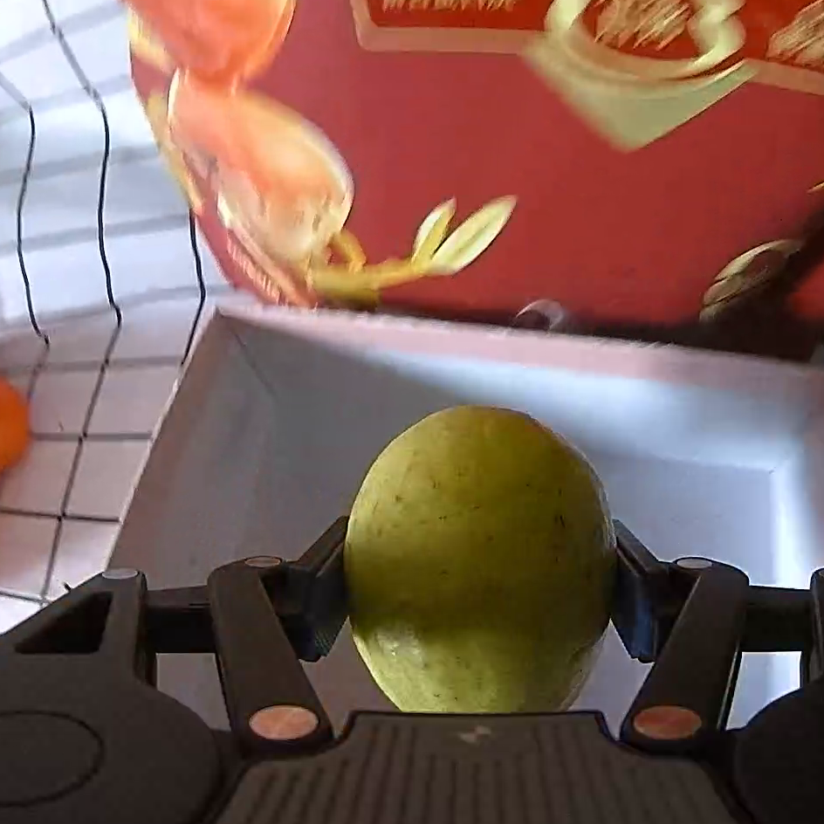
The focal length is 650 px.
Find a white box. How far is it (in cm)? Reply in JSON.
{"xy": [723, 457], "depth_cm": 20.4}
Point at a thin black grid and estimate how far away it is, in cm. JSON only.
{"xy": [49, 36], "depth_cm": 21.8}
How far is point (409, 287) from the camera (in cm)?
18.9
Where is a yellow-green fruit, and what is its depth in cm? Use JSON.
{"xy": [480, 532], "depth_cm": 9.7}
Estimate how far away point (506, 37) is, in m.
0.121
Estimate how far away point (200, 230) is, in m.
0.269
